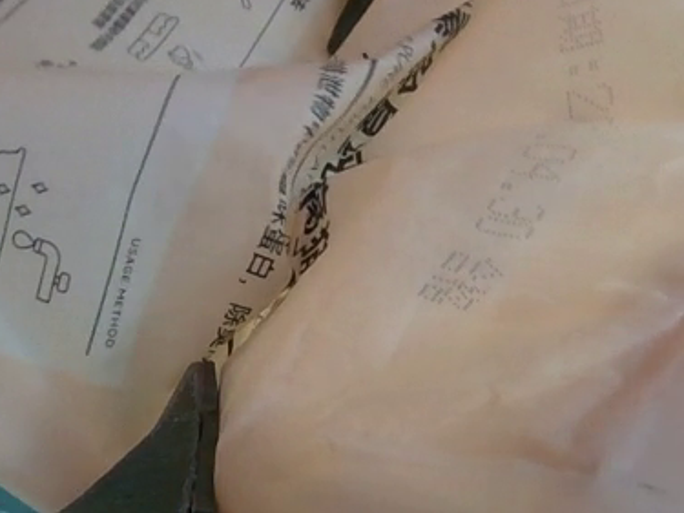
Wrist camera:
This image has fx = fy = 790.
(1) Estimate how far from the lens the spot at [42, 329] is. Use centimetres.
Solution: about 15.5 cm
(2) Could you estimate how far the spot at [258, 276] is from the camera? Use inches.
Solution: about 6.3 in
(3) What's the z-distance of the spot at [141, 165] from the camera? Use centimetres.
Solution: about 15.7 cm
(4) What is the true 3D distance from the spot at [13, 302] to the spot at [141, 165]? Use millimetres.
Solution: about 38 mm
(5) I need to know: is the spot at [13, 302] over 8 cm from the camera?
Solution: yes
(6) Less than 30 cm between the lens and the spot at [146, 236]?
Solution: yes
